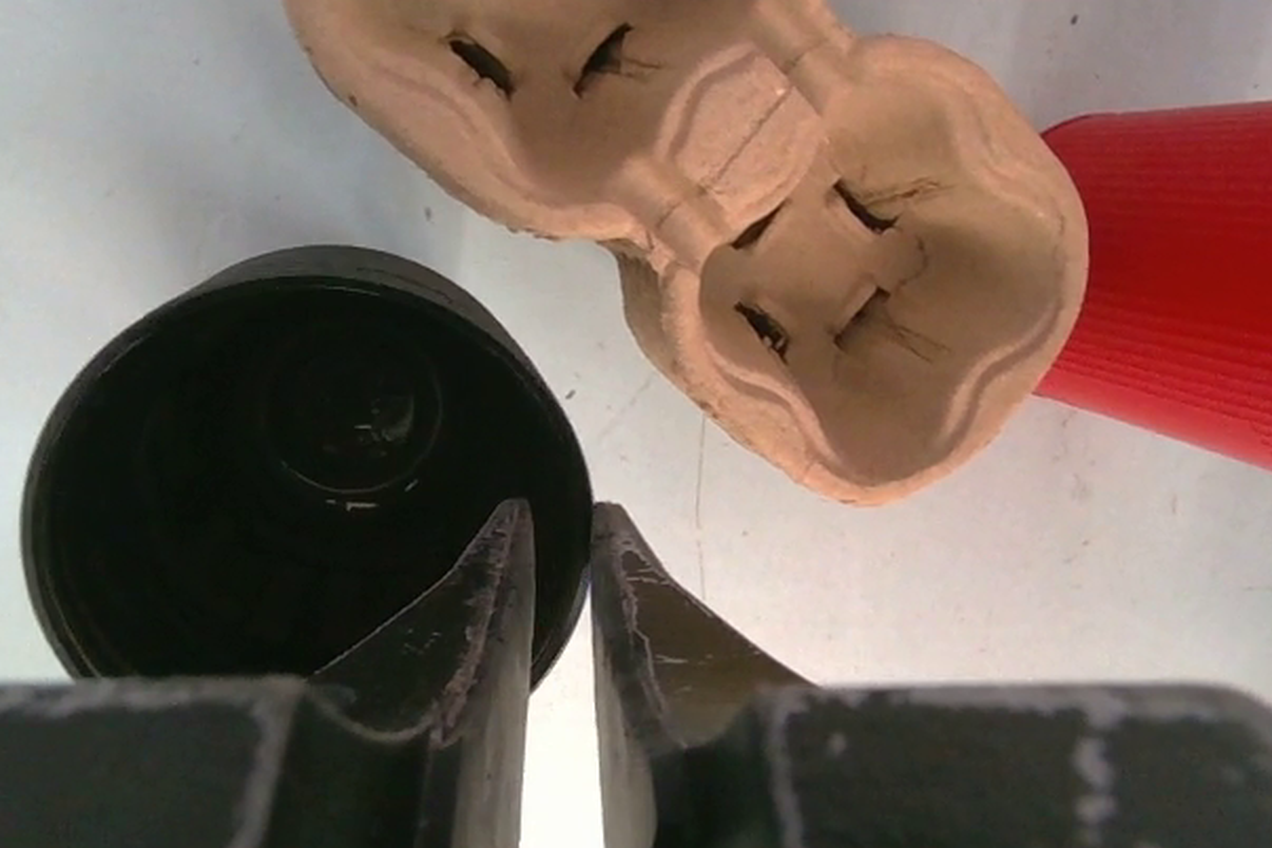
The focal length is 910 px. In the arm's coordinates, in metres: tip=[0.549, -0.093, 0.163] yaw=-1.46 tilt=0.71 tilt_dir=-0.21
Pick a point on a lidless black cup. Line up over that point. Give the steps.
Lidless black cup: at (294, 437)
Spot straight below the gripper: (482, 419)
Error right in the picture ~ -0.045 m
Error up in the picture ~ -0.004 m
Picture right, in the arm's axes = (cos(yaw), sin(yaw)) = (cos(-1.46), sin(-1.46)) = (0.111, -0.994)
Picture up, in the arm's axes = (-sin(yaw), cos(yaw)) = (0.994, 0.111)
Move = error right * picture right + error up * picture up = -0.045 * (0.111, -0.994) + (-0.004) * (0.994, 0.111) = (-0.009, 0.044) m
Target = tip + move = (0.549, -0.093) + (-0.009, 0.044) = (0.540, -0.049) m
Distance to move = sqrt((-0.009)**2 + 0.044**2) = 0.045 m
Lined up already (within 0.02 m)? 0.045 >= 0.02, so no
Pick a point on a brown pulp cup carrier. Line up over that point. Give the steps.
Brown pulp cup carrier: at (600, 58)
Spot straight below the gripper: (482, 419)
Error right in the picture ~ 0.039 m
Error up in the picture ~ 0.089 m
Picture right, in the arm's axes = (cos(yaw), sin(yaw)) = (cos(-1.46), sin(-1.46)) = (0.111, -0.994)
Picture up, in the arm's axes = (-sin(yaw), cos(yaw)) = (0.994, 0.111)
Move = error right * picture right + error up * picture up = 0.039 * (0.111, -0.994) + 0.089 * (0.994, 0.111) = (0.093, -0.029) m
Target = tip + move = (0.549, -0.093) + (0.093, -0.029) = (0.642, -0.122) m
Distance to move = sqrt(0.093**2 + (-0.029)**2) = 0.097 m
Lined up already (within 0.02 m)? 0.097 >= 0.02, so no
